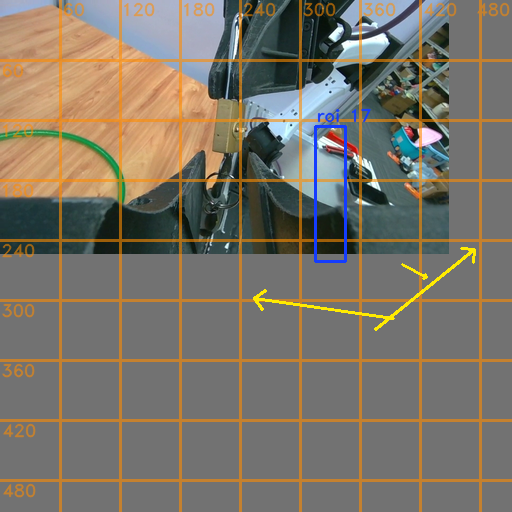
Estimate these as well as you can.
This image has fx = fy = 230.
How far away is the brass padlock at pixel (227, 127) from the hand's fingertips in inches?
~1.7 inches
